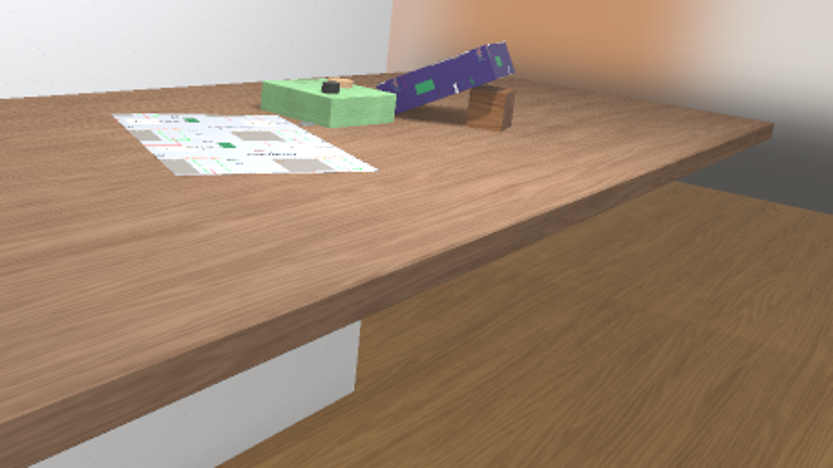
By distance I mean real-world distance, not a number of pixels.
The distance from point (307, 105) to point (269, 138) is 13 centimeters.
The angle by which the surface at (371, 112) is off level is 90°.
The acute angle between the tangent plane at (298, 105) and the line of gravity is 0°.
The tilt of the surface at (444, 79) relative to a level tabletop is 90°.
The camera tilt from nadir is 73°.
